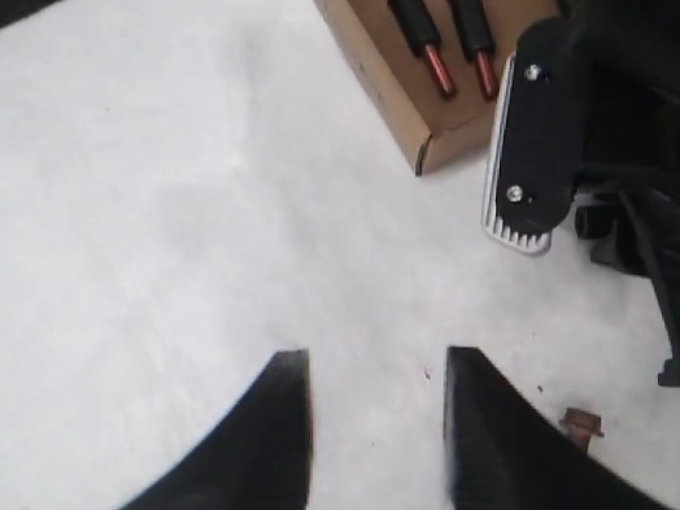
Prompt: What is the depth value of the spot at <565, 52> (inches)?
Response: Roughly 7 inches.

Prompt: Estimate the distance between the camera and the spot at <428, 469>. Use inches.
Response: 11 inches or so.

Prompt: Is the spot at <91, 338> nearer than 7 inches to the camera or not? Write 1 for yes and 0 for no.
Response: 0

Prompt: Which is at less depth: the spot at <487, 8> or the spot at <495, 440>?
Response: The spot at <495, 440>, it seems.

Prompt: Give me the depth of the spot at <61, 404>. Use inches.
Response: It's 12 inches away.

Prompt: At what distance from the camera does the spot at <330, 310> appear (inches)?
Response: 12 inches or so.

